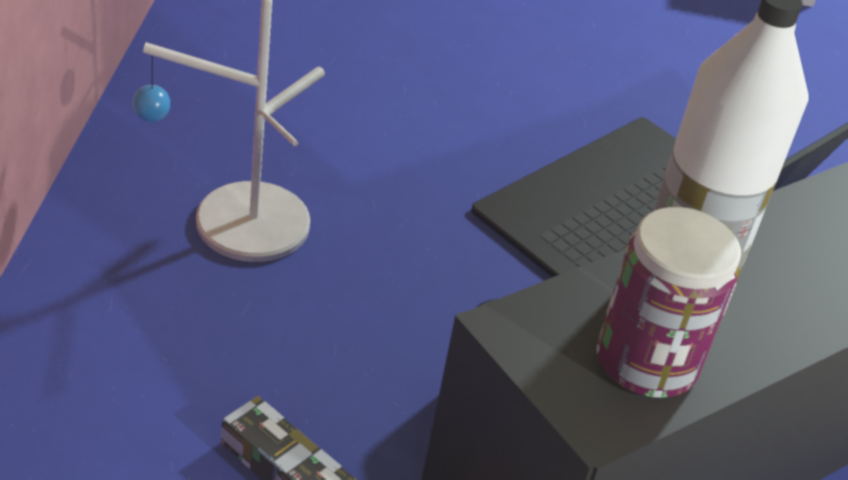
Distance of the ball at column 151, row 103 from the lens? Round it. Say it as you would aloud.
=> One hundred forty-five centimetres
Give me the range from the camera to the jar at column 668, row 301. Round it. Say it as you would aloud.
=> One hundred six centimetres
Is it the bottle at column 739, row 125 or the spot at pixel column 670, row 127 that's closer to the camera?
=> The bottle at column 739, row 125
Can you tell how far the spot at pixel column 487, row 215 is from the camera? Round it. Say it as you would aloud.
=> One hundred sixty-three centimetres
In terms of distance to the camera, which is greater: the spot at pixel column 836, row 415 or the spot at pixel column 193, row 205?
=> The spot at pixel column 193, row 205
